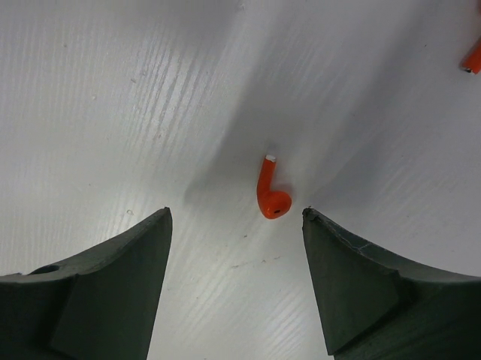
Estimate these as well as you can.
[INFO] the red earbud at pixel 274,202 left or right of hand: Right
